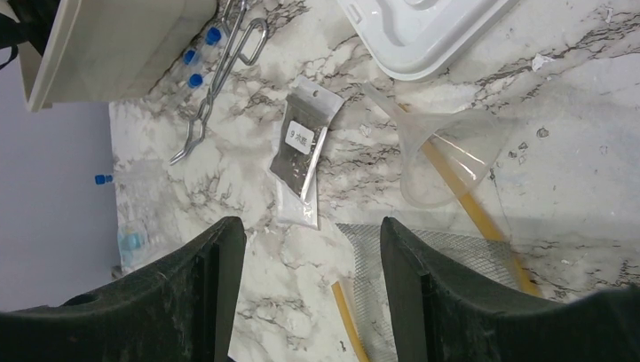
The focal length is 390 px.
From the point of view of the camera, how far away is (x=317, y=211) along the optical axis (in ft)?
1.085

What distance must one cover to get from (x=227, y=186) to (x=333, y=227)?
0.165 metres

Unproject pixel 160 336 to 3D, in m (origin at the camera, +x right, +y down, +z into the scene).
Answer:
(-0.031, 0.030, 0.075)

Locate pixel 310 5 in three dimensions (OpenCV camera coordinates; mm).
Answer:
(-8, -144, 314)

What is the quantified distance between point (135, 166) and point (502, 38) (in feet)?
1.911

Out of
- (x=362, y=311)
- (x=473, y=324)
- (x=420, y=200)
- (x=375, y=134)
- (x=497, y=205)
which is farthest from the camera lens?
(x=362, y=311)

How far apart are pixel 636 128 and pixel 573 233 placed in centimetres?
5.8

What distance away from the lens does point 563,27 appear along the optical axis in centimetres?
18.9

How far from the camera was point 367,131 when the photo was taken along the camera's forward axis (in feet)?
0.936

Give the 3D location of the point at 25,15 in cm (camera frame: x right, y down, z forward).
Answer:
(-27.4, -15.4, 35.5)

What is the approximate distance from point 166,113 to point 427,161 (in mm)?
407

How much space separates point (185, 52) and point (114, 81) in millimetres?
95

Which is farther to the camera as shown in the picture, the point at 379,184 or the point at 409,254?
the point at 379,184

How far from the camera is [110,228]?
782 mm

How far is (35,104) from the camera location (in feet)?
1.503

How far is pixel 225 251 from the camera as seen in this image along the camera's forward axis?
121 millimetres

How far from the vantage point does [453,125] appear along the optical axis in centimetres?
23.6

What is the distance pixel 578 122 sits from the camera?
189mm

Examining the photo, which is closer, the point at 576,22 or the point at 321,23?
the point at 576,22

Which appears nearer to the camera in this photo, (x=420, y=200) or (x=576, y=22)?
(x=576, y=22)

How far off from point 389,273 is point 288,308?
273mm

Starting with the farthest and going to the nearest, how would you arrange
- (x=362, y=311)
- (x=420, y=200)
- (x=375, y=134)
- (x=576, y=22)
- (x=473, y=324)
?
(x=362, y=311), (x=375, y=134), (x=420, y=200), (x=576, y=22), (x=473, y=324)

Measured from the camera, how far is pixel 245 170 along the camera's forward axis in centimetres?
40.6
